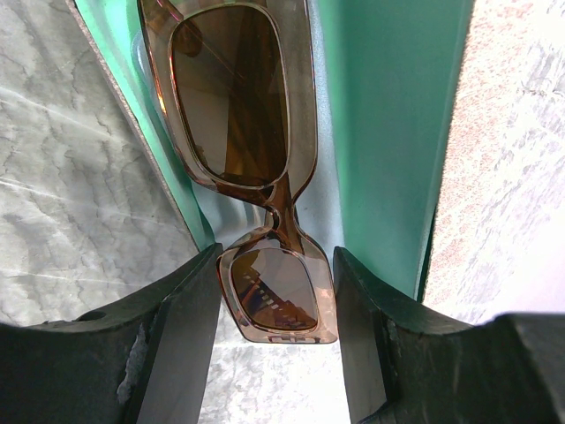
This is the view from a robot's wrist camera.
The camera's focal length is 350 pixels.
Depth of point (249,152) from the viewer? Answer in a sentence. Relative to the camera, point (249,152) sits at a depth of 0.106 m.
Tell me the distance between point (145,215) and point (203,243). Answer in a sentence. The distance separating point (145,215) and point (203,243) is roughly 0.026 m.
In this image, is point (490,103) over 0.03 m away from the camera? Write 1 for yes and 0 for no. 1
For point (168,210) and point (194,140), how much farther from the camera is the first? Answer in a sentence. From the viewpoint, point (168,210) is farther than point (194,140) by approximately 0.041 m.
I wonder if point (496,113) is further away from the camera than point (145,215). Write 1 for yes and 0 for no. 0
distance point (168,210) and point (490,103)
Answer in a sentence. Measured in 3D, the distance from point (168,210) to point (490,103) is 0.120 m.
How far away from the viewer does point (203,243) sit? Answer in a sentence. Looking through the camera, point (203,243) is about 0.144 m away.
